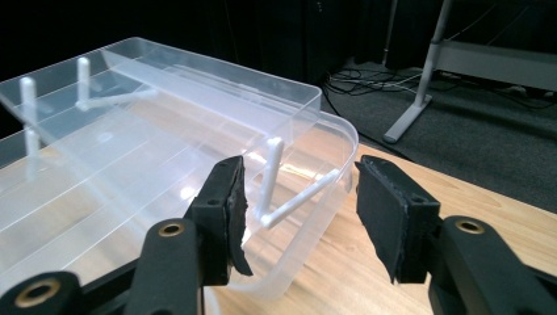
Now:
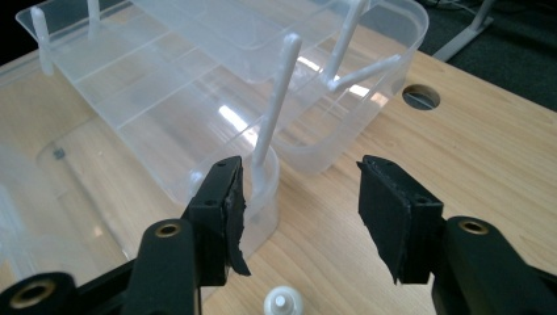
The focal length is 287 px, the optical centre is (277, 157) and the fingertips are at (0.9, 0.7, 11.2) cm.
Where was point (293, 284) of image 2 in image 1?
out of view
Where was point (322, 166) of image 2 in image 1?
[283, 287]
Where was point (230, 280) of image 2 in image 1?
out of view
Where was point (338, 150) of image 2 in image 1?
[299, 262]
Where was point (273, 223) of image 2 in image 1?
out of view
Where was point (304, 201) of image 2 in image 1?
out of view
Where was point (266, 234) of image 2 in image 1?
out of view
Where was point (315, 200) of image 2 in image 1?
out of view
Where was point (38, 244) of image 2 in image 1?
out of view
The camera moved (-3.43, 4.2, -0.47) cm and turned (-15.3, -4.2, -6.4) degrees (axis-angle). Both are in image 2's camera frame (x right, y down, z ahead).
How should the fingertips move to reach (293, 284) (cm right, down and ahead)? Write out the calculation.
Match in image 1: out of view, so can't triangulate
Depth by eye ≈ 26.9 cm
Right of the camera = (x - centre x) · depth / focal length = (293 - 277) · 26.9 / 287 = 1.5 cm
Down from the camera = (y - centre y) · depth / focal length = (284 - 157) · 26.9 / 287 = 11.9 cm
From the fingertips = (right, down, depth) - fingertips = (1.5, 11.9, 26.9) - (0.9, 0.7, 11.2) = (0.6, 11.2, 15.7) cm
Between the fingers? no
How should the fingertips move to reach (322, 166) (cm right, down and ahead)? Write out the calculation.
Match in image 1: (283, 287)
Lens distortion: small
Without the rotation = (283, 287) rotated by (15.3, 4.2, 6.4) degrees = (294, 204)
Disparity in y = 204 - 166 = 38 px
Pixels from centre = 204 - 157 = 47 px
Depth = (focal length · move down - pixels from centre · move ahead) / disparity = (287 · 4.2 - 47 · (-0.47)) / 38 = (1205.4 - (-22.09)) / 38 = 1227.49 / 38 = 32.3 cm
Right of the camera = (x - centre x) · depth / focal length = (322 - 277) · 32.3 / 287 = 5.1 cm
Down from the camera = (y - centre y) · depth / focal length = (166 - 157) · 32.3 / 287 = 1.0 cm
From the fingertips = (right, down, depth) - fingertips = (5.1, 1.0, 32.3) - (0.9, 0.7, 11.2) = (4.2, 0.3, 21.1) cm
Between the fingers? no
